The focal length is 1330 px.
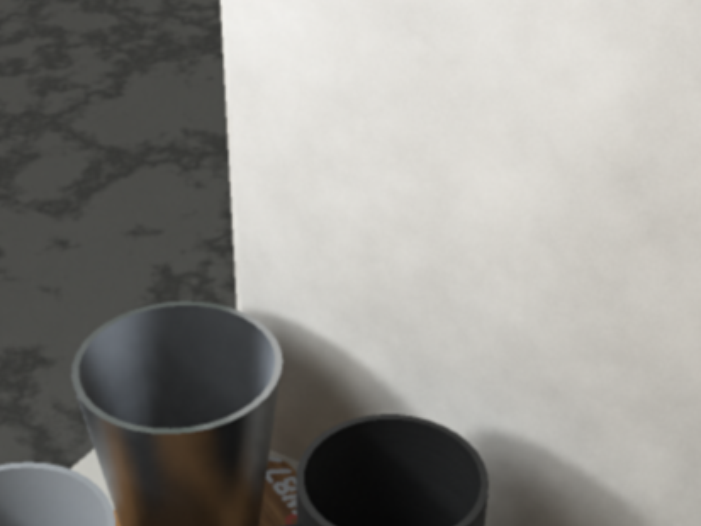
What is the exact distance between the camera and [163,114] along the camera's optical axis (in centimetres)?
268.3

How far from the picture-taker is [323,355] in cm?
61.7

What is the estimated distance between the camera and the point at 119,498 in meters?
0.575

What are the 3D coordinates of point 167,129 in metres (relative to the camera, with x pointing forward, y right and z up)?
(2.632, -0.361, 0.262)

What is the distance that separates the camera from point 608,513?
1.894ft

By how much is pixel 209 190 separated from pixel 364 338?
6.146ft

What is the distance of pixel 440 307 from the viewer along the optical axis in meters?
0.566

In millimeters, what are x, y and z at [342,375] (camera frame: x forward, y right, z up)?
(617, -4, -52)

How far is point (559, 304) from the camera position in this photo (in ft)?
1.751

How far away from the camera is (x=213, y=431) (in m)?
0.535

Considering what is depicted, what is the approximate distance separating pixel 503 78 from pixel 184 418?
236 mm

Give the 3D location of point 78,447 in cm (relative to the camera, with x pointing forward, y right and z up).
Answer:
(187.6, -38.5, -26.1)

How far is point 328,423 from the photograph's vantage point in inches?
25.15

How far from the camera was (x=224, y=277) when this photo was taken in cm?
222.0
